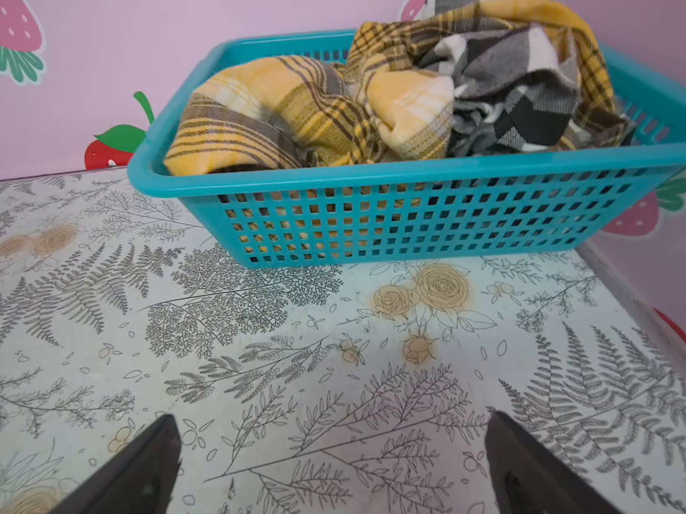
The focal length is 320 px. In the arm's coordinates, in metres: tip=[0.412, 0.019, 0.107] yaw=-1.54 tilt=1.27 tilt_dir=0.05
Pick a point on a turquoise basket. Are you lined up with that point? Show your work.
Turquoise basket: at (423, 214)
Going straight down, the gripper lands at: (340, 503)
Error right in the image: about 0.059 m
Error up in the image: about 0.131 m
Image right, in the arm's axes = (cos(yaw), sin(yaw)) = (cos(-1.54), sin(-1.54)) = (0.031, -1.000)
Image up, in the arm's axes = (-sin(yaw), cos(yaw)) = (1.000, 0.031)
Move = error right * image right + error up * image up = 0.059 * (0.031, -1.000) + 0.131 * (1.000, 0.031) = (0.133, -0.055) m
New position = tip + move = (0.412, 0.019) + (0.133, -0.055) = (0.545, -0.036) m
Length of the move = sqrt(0.133^2 + (-0.055)^2) = 0.144 m
Lined up (within 0.02 m)? 0.144 >= 0.02, so no
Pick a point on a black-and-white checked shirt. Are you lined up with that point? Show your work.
Black-and-white checked shirt: at (515, 88)
Going straight down, the gripper lands at: (340, 503)
Error right in the image: about 0.104 m
Error up in the image: about 0.150 m
Image right, in the arm's axes = (cos(yaw), sin(yaw)) = (cos(-1.54), sin(-1.54)) = (0.031, -1.000)
Image up, in the arm's axes = (-sin(yaw), cos(yaw)) = (1.000, 0.031)
Move = error right * image right + error up * image up = 0.104 * (0.031, -1.000) + 0.150 * (1.000, 0.031) = (0.153, -0.099) m
New position = tip + move = (0.412, 0.019) + (0.153, -0.099) = (0.565, -0.080) m
Length of the move = sqrt(0.153^2 + (-0.099)^2) = 0.182 m
Lined up (within 0.02 m)? 0.182 >= 0.02, so no
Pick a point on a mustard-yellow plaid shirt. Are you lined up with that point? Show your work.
Mustard-yellow plaid shirt: at (301, 112)
Going straight down, the gripper lands at: (340, 503)
Error right in the image: about -0.018 m
Error up in the image: about 0.187 m
Image right, in the arm's axes = (cos(yaw), sin(yaw)) = (cos(-1.54), sin(-1.54)) = (0.031, -1.000)
Image up, in the arm's axes = (-sin(yaw), cos(yaw)) = (1.000, 0.031)
Move = error right * image right + error up * image up = -0.018 * (0.031, -1.000) + 0.187 * (1.000, 0.031) = (0.186, 0.024) m
New position = tip + move = (0.412, 0.019) + (0.186, 0.024) = (0.598, 0.043) m
Length of the move = sqrt(0.186^2 + 0.024^2) = 0.188 m
Lined up (within 0.02 m)? 0.188 >= 0.02, so no
